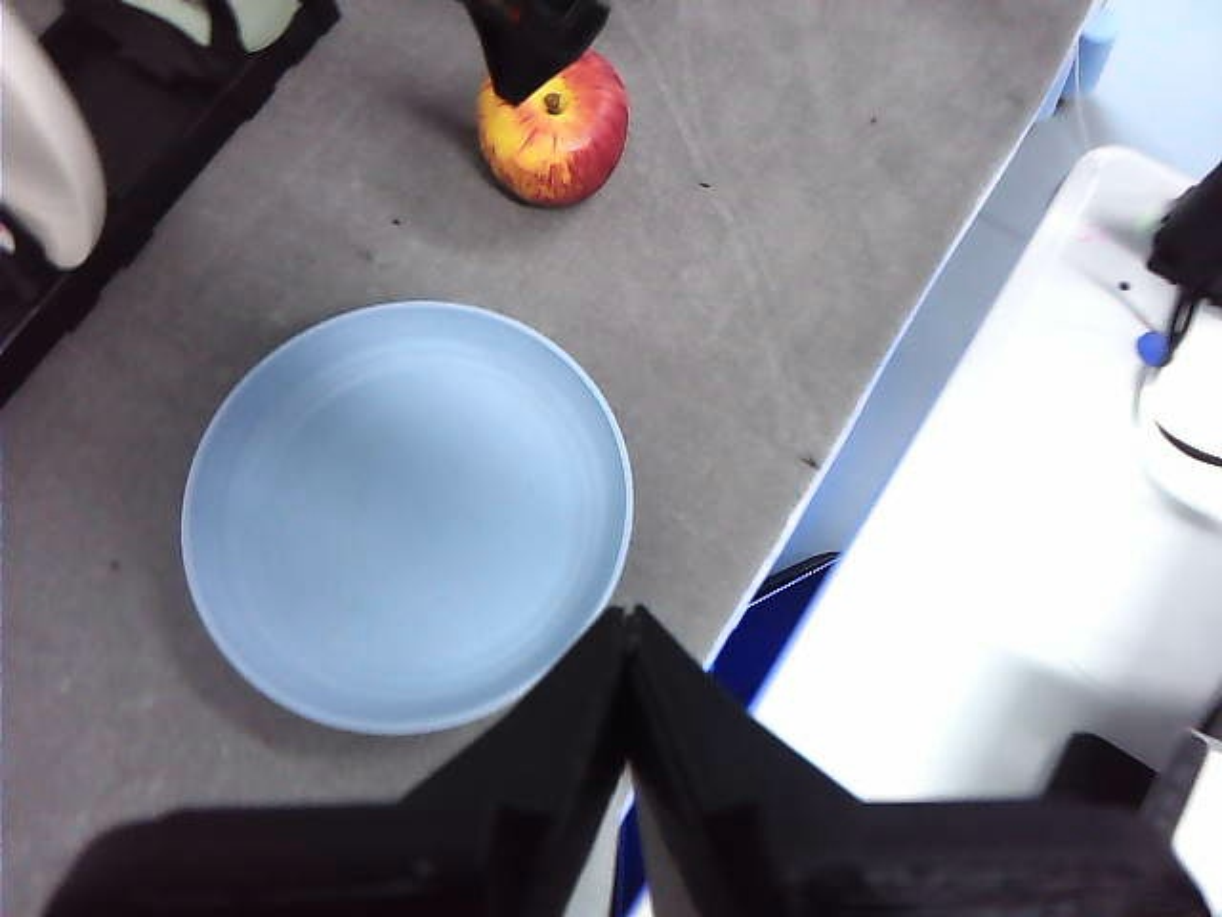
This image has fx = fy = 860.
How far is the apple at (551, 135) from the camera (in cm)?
42.7
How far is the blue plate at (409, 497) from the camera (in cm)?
38.0
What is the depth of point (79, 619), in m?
0.398
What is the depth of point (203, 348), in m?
0.436
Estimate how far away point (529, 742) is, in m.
0.090
